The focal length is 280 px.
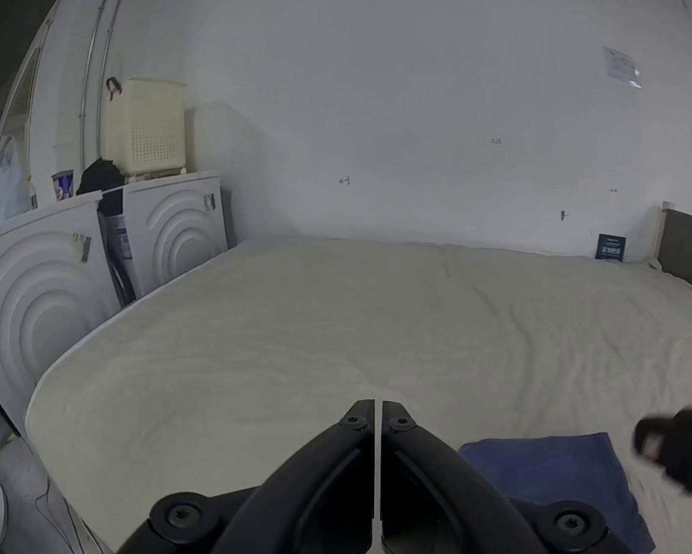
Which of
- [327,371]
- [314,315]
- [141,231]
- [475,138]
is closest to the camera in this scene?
[327,371]

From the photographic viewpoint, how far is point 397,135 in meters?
1.065

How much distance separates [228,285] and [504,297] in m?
0.739

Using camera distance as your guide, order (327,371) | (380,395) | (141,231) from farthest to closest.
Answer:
1. (141,231)
2. (327,371)
3. (380,395)

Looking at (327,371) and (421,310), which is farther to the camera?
(421,310)

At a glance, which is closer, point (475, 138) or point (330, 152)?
point (475, 138)

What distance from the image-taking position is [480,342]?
0.468 m

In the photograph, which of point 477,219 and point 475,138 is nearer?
point 475,138

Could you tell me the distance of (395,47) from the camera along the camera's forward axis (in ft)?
3.015

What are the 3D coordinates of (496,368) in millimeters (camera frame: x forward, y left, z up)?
(397, -242, -151)

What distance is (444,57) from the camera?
0.881 metres

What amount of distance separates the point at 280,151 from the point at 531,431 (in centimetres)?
136.7

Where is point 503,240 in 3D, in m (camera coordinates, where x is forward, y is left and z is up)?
(1.081, -0.683, 0.162)

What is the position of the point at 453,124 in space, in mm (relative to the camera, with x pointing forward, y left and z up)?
(982, -425, 631)

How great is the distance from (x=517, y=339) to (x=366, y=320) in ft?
0.998

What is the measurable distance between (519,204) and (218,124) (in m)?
1.536

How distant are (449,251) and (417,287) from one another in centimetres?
38.3

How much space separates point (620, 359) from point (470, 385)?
339 millimetres

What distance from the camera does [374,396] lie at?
1.221 feet

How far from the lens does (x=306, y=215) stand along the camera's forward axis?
51.56 inches

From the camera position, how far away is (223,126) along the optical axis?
49.92 inches

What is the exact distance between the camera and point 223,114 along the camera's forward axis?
1.244 metres

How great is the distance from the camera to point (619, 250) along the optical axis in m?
0.897
